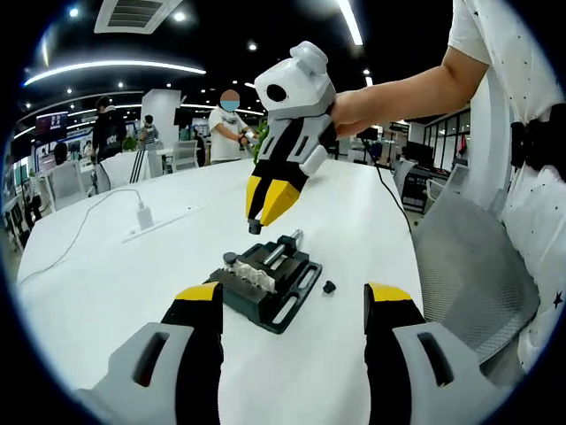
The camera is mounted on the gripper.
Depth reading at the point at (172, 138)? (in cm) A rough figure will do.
459
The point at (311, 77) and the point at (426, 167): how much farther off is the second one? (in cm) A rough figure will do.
239
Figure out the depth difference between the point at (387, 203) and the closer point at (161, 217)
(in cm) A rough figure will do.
25
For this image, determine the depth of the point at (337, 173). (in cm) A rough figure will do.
118
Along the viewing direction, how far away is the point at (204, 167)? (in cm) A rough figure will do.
114
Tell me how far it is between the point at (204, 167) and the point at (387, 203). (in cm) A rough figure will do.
109
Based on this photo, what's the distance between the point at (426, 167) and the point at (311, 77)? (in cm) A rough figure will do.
336
